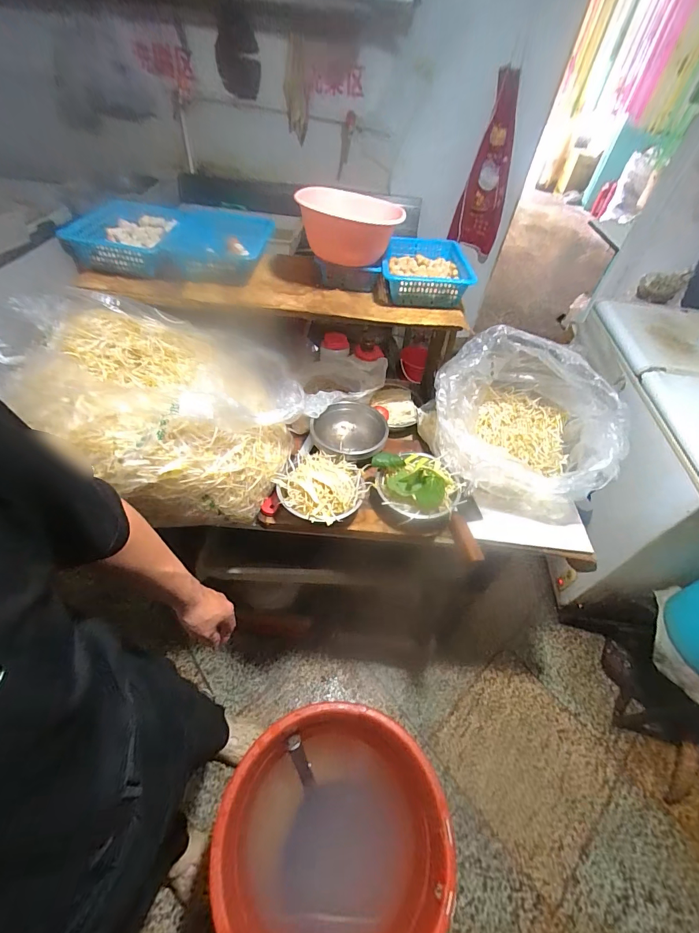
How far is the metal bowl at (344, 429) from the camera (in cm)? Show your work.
Endpoints: (309, 432), (388, 432)
Physical span: about 19.6 cm
Span in pixels = 388 - 309 = 79 px
Focal length: about 390 px
Distance from the camera = focal length * physical span / span in pixels = 390 * 19.6 / 79 = 96.8 cm
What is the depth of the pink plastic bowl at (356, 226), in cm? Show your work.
Endpoints: (293, 194), (405, 219)
Physical span: about 25.7 cm
Span in pixels = sqrt((405 - 293)^2 + (219 - 194)^2) = 115 px
Distance from the camera = focal length * physical span / span in pixels = 390 * 25.7 / 115 = 87.2 cm
